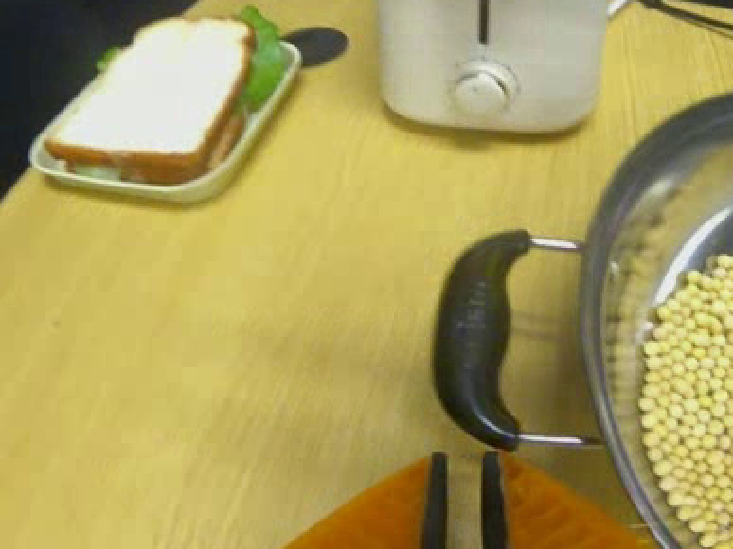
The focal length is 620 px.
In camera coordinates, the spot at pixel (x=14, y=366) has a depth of 0.249 meters.
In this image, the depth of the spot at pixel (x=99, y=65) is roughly 0.325 meters.
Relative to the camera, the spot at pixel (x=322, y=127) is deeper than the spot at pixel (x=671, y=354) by 0.120 meters.
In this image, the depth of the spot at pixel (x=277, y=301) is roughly 0.258 meters.
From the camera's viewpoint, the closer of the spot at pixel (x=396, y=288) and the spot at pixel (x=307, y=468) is the spot at pixel (x=307, y=468).
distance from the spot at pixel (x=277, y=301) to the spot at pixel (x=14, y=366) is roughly 0.136 meters
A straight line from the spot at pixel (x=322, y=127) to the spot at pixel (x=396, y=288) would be 0.126 meters long.
